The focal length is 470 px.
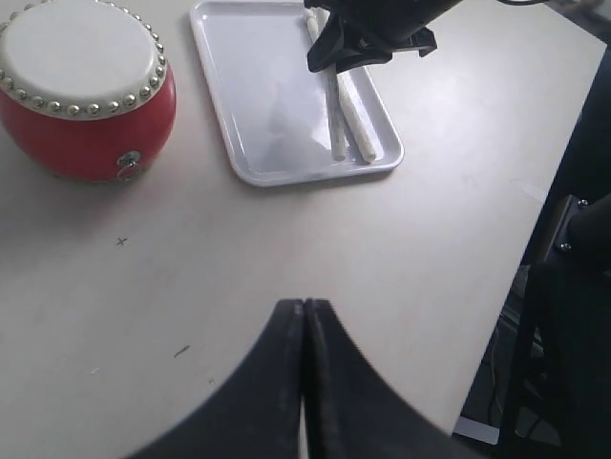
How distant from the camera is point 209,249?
0.415 metres

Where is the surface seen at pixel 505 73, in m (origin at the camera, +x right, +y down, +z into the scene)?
(0.276, -0.185, 0.650)

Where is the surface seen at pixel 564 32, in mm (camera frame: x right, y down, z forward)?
(406, -273, 739)

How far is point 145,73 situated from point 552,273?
42.0cm

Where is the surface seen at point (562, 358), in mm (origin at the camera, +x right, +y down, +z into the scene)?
(253, 147, 464)

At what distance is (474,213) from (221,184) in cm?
27.2

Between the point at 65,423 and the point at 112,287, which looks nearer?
the point at 65,423

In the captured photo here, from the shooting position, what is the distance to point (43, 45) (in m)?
0.343

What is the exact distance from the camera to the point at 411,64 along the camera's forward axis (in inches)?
24.02

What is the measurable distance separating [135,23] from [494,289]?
406 millimetres

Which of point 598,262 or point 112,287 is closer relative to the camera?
point 112,287

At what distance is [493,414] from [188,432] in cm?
58.9

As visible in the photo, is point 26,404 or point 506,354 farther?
point 506,354

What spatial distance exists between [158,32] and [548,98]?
0.510 m

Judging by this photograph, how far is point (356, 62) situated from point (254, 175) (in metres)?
0.143

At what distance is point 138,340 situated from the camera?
1.194 ft

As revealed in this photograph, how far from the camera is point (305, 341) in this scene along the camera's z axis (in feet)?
0.314

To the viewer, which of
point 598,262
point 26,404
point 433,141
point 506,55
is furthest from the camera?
point 506,55

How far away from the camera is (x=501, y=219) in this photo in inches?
20.36

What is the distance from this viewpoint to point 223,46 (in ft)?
1.779

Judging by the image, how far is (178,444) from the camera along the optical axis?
6.0 cm

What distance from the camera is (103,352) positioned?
1.162 feet

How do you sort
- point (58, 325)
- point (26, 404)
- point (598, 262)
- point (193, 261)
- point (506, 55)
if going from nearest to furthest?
point (26, 404) < point (58, 325) < point (193, 261) < point (598, 262) < point (506, 55)
